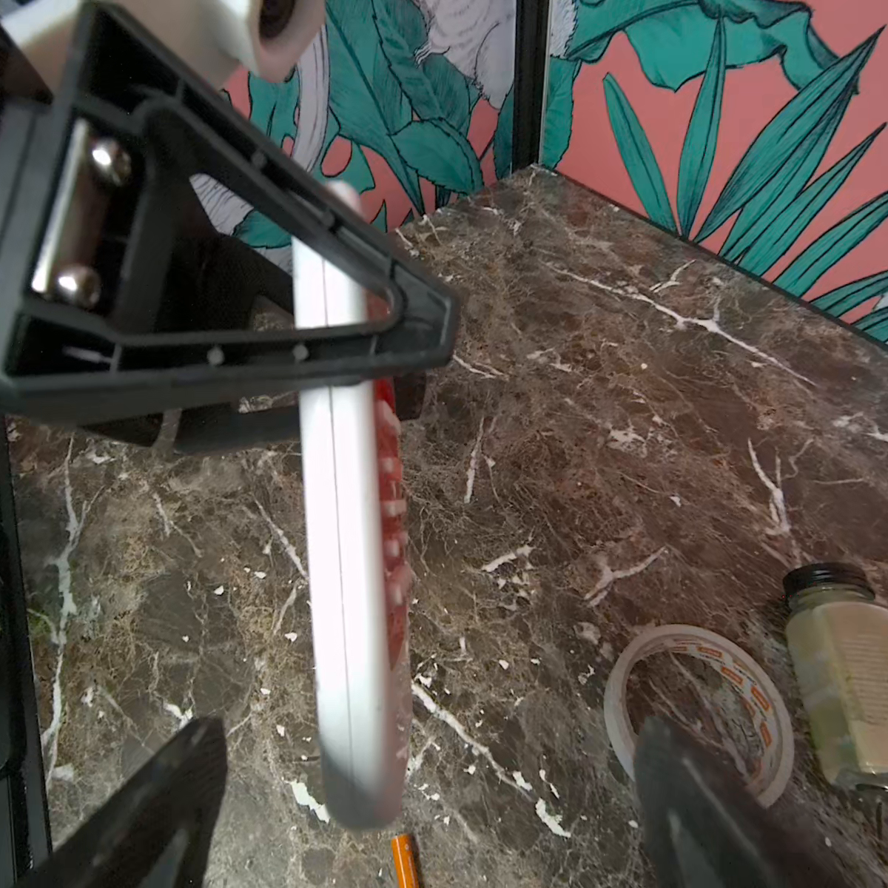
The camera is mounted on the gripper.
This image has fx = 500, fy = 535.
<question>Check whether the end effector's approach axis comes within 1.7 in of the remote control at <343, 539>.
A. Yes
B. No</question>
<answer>A</answer>
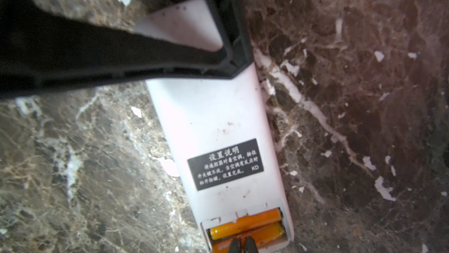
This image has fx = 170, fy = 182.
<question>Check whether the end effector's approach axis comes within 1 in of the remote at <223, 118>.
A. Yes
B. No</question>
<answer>B</answer>
